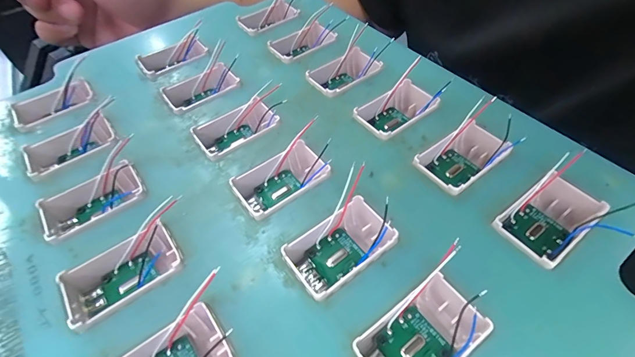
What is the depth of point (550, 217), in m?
0.101
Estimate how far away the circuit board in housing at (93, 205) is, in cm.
11.8
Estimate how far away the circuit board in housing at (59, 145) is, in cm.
13.4
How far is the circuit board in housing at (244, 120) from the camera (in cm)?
13.8
